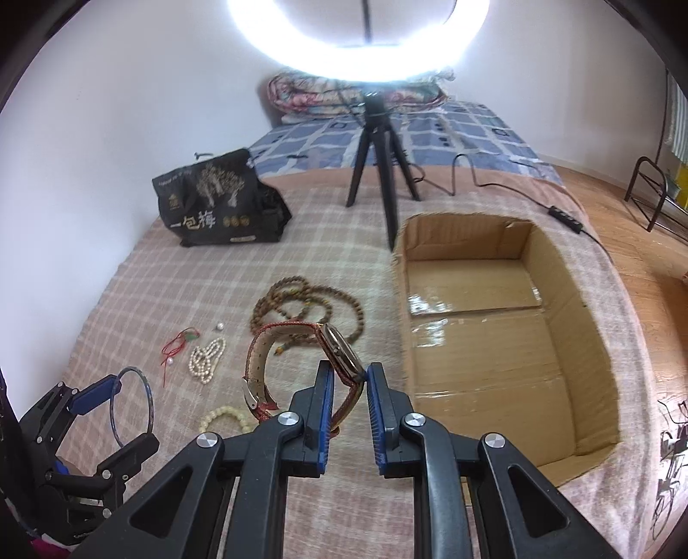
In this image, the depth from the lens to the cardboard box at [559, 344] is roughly 200 millimetres.
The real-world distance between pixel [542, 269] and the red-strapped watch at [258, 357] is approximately 291 millimetres.
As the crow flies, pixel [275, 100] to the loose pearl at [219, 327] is 1036 millimetres.
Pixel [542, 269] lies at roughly 234 millimetres from the camera.
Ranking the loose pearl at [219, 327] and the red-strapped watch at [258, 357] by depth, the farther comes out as the loose pearl.
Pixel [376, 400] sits 89 millimetres from the camera.
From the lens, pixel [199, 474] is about 49 millimetres away.
